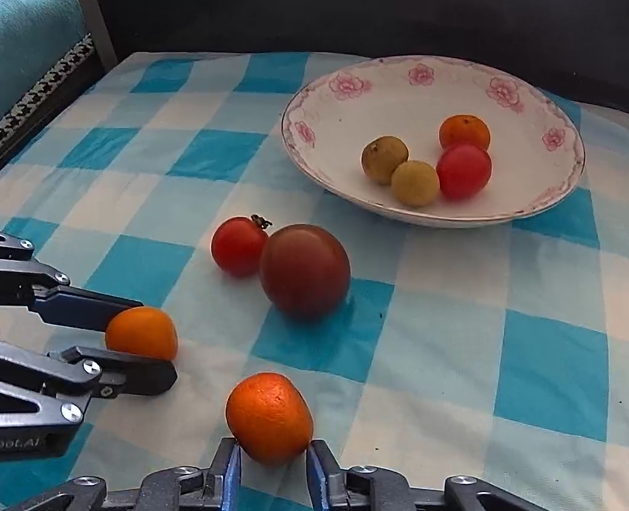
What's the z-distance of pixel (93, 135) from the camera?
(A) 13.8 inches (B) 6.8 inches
(A) 13.8 inches
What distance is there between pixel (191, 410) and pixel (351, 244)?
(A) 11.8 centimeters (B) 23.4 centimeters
(A) 11.8 centimeters
